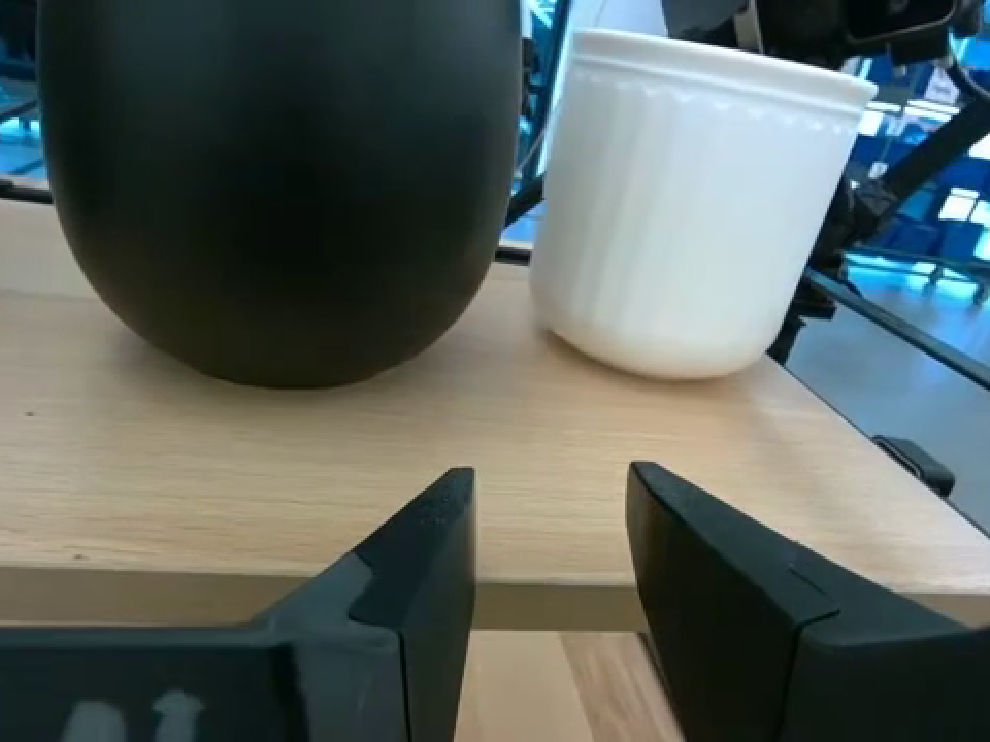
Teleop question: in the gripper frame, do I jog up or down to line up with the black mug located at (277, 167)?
up
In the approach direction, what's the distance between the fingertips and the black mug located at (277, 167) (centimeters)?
3.4 centimetres
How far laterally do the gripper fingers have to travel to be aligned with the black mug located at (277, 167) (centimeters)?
4.9 centimetres to the left
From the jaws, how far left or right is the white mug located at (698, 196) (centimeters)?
3.9 centimetres to the right
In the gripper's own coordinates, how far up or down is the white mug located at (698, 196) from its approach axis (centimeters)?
4.2 centimetres up
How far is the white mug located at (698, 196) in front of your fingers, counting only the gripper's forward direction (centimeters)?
6.6 centimetres
